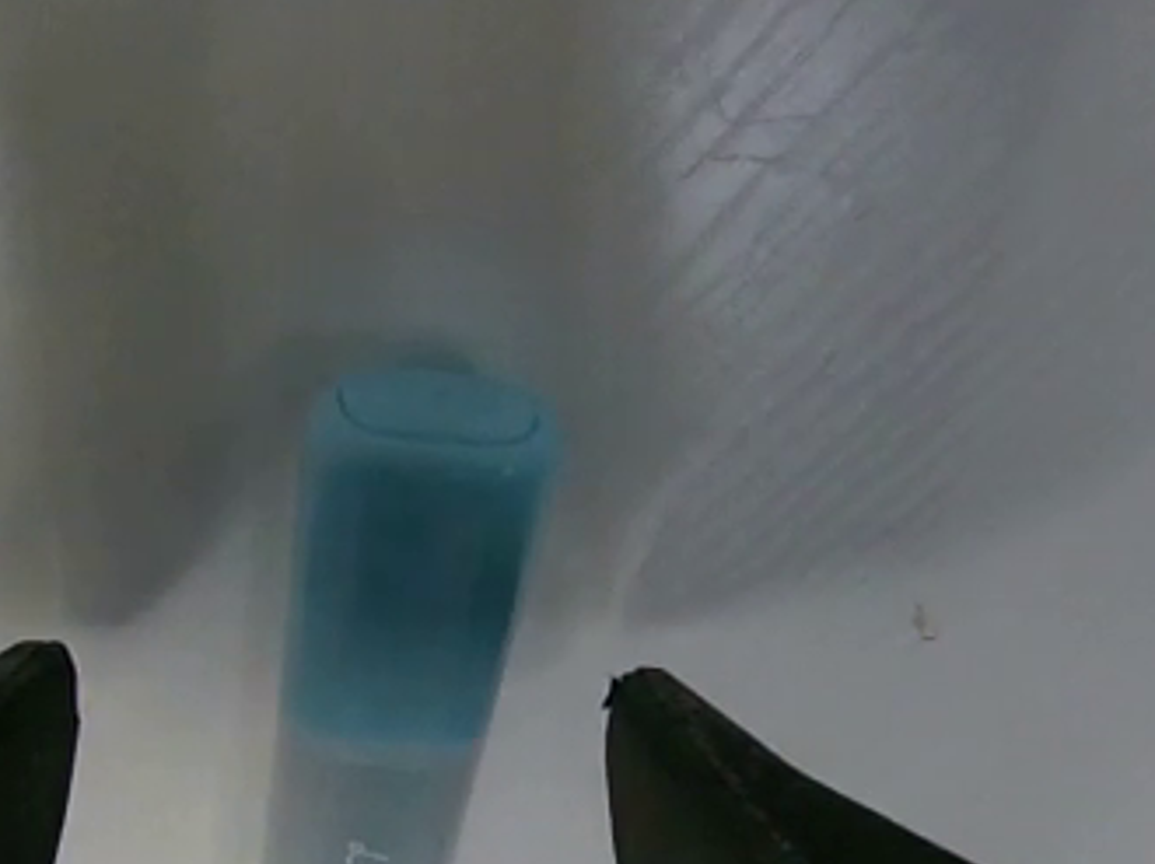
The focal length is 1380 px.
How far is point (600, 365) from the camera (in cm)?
13.8
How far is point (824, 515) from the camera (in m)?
0.15
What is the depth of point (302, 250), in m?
0.13
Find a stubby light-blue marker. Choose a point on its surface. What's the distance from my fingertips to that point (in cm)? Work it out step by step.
Where the fingertips would meet: pixel (332, 680), depth ≈ 14.9 cm
Stubby light-blue marker: pixel (432, 463), depth ≈ 12.5 cm
Forward = object depth − fingertip depth = 12.5 − 14.9 = -2.4 cm
Right of the fingertips ≈ 1.0 cm
Down from the fingertips ≈ -2.2 cm
Straight-line distance = √(forward² + right² + down²) = √((-2.4)² + 1.0² + (-2.2)²) = 3.4 cm
